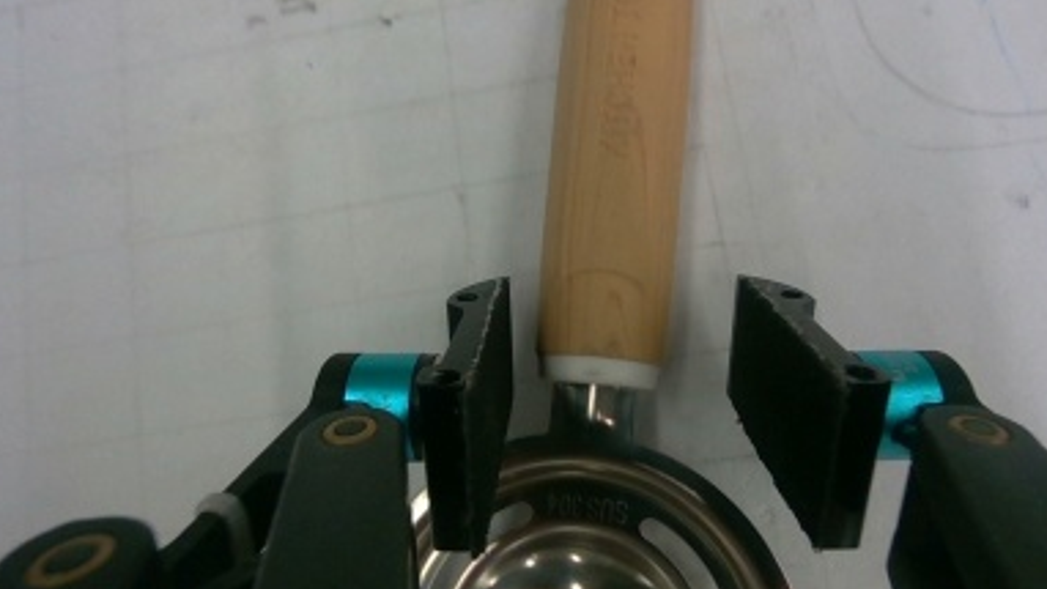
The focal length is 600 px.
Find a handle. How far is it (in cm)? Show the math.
Position in the image: (618, 152)
Edges: (550, 178), (681, 189)
Span in pixels = sqrt((681 - 550)^2 + (189 - 178)^2) = 131 px
True span: about 2.2 cm
Depth = focal length * true span / span in pixels = 600 * 2.2 / 131 = 10.1 cm
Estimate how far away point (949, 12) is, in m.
0.113
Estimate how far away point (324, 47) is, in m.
0.123
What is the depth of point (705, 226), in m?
0.113
